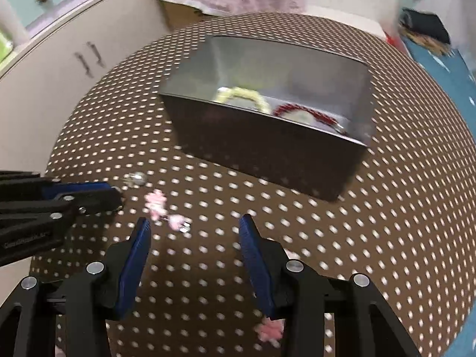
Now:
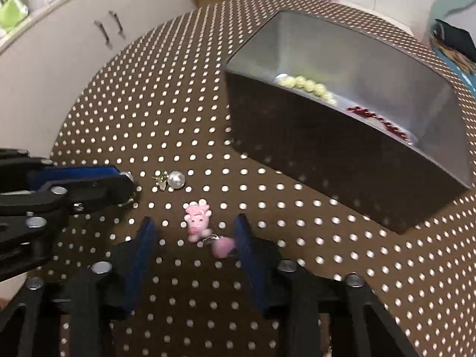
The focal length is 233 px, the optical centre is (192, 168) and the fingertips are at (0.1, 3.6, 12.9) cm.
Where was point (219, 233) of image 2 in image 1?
[172, 213]
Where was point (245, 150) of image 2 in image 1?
[190, 151]
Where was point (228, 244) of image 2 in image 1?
[180, 222]
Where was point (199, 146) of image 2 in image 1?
[156, 153]
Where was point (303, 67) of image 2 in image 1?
[239, 79]
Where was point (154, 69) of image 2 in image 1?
[124, 96]
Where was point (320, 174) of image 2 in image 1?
[250, 162]
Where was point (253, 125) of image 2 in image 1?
[192, 133]
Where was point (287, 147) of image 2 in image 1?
[222, 145]
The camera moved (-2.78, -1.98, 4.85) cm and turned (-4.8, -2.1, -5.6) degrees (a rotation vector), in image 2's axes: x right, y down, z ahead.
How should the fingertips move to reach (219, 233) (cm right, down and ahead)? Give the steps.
Same point in image 1: (172, 213)
Lens distortion: small
With the camera's turn undone = (172, 213) rotated by (4.8, 2.1, 5.6) degrees = (177, 191)
Disparity in x = 177 - 219 = -42 px
Pixels from centre = 177 - 192 = -15 px
Depth = (focal length * move right - pixels from centre * move ahead) / disparity = (233 * (-2.78) - (-15) * 4.85) / (-42) = (-647.74 - (-72.75)) / (-42) = -574.99 / (-42) = 13.7 cm
Right of the camera: about 1.7 cm
Down from the camera: about 4.0 cm
Offset = (right, down, depth) - fingertips = (1.7, 4.0, 13.7) - (0.1, 3.6, 12.9) = (1.6, 0.4, 0.8) cm
Between the fingers? maybe
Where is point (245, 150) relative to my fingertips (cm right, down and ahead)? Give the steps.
Same point in image 1: (190, 151)
Lens distortion: small
With the camera's turn undone = (190, 151) rotated by (4.8, 2.1, 5.6) degrees = (201, 132)
Disparity in x = 201 - 245 = -44 px
Pixels from centre = 201 - 192 = 9 px
Depth = (focal length * move right - pixels from centre * move ahead) / disparity = (233 * (-2.78) - 9 * 4.85) / (-44) = (-647.74 - 43.65) / (-44) = -691.39 / (-44) = 15.7 cm
Right of the camera: about 3.7 cm
Down from the camera: about -1.3 cm
Offset = (right, down, depth) - fingertips = (3.7, -1.3, 15.7) - (0.1, 3.6, 12.9) = (3.6, -4.9, 2.8) cm
Between the fingers? no
